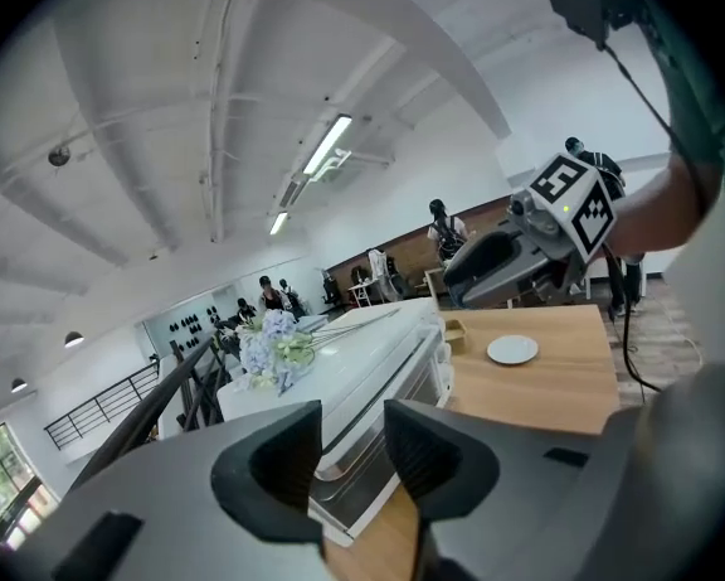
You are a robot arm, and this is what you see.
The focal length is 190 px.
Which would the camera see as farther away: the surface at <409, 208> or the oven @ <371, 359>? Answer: The surface at <409, 208>.
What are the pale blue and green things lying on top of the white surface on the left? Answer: They look like a bunch of flowers, with pale blue blooms and some green ones.
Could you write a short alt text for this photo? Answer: Wrist-level fisheye view of a gripper facing a table and a white appliance in a bright, busy workshop with people in the background.
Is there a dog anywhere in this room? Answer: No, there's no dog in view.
